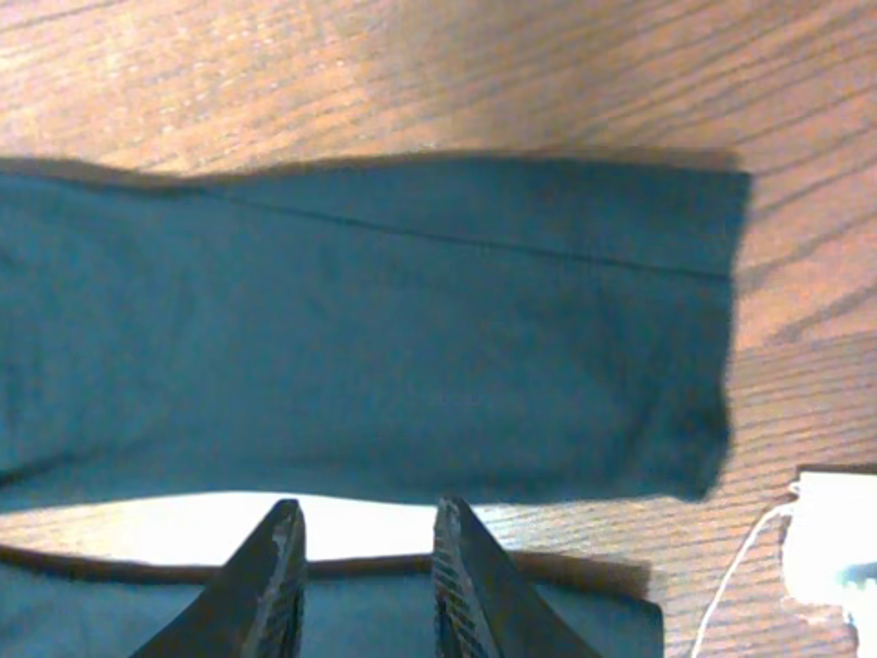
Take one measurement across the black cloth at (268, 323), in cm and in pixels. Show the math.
Actual span ~ 13.2 cm
Endpoints: (268, 179), (270, 488)
Span in pixels = sqrt((270 - 268)**2 + (488 - 179)**2) = 309 px
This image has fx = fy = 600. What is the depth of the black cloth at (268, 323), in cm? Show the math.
Distance = focal length * actual span / span in pixels = 600 * 13.2 / 309 = 25.6 cm
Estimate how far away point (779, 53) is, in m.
0.215
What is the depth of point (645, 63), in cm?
22.3
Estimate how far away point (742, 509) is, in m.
0.221
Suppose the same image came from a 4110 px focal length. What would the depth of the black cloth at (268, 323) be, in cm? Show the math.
Distance = focal length * actual span / span in pixels = 4110 * 13.2 / 309 = 175.6 cm
